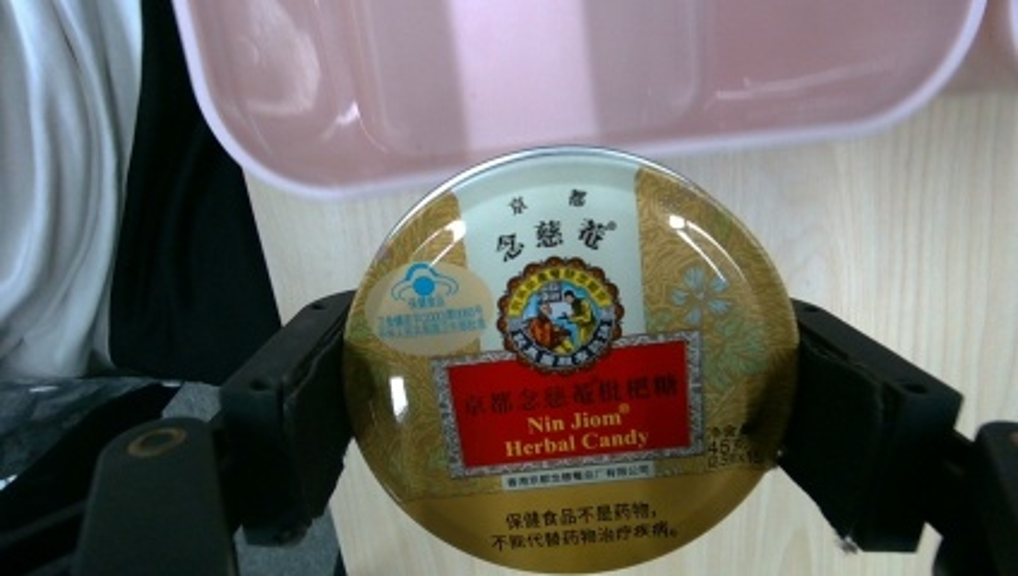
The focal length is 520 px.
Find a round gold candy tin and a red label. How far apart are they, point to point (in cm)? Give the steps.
Round gold candy tin: pixel (570, 354), depth: about 7.0 cm
Red label: pixel (536, 416), depth: about 7.2 cm
Difference in the image plane: about 1.0 cm
Depth difference = 7.2 - 7.0 = 0.2 cm
Total distance = sqrt(difference in the image plane^2 + depth difference^2) = sqrt(1.0^2 + 0.2^2) = 1.0 cm
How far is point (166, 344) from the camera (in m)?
0.325
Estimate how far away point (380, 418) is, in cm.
7.3
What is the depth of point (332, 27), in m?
0.218
